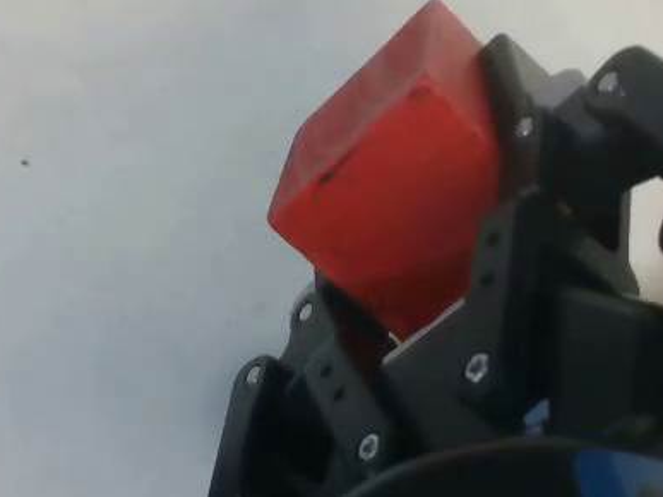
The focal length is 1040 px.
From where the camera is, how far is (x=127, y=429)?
0.52 m

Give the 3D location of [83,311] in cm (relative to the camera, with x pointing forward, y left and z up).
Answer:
(47.7, 11.4, -2.9)

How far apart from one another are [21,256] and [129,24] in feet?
0.41

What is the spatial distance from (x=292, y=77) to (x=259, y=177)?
0.05 m

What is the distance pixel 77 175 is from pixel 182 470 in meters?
0.18

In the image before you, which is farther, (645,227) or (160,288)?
(160,288)

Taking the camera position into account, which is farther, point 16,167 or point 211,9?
point 16,167

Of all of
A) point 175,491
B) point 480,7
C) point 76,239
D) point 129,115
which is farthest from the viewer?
point 175,491

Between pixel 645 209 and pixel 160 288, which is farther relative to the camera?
pixel 160 288

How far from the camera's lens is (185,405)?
506mm

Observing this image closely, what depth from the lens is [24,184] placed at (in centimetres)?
44.0

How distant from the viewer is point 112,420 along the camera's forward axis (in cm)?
51.6

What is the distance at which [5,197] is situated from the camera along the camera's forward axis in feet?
1.46

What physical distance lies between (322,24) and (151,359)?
0.19 metres

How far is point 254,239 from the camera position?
1.469 ft

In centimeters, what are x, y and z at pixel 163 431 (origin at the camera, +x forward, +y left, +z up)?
(51.8, 8.4, -9.2)

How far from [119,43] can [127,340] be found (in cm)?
14.8

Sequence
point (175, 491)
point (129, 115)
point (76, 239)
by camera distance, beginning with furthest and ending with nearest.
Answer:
point (175, 491) → point (76, 239) → point (129, 115)

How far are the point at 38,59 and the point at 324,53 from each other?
0.364ft

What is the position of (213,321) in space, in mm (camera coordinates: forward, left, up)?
(475, 54, -33)

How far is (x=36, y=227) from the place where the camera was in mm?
452

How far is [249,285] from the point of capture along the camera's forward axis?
463mm

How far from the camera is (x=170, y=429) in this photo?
517 millimetres
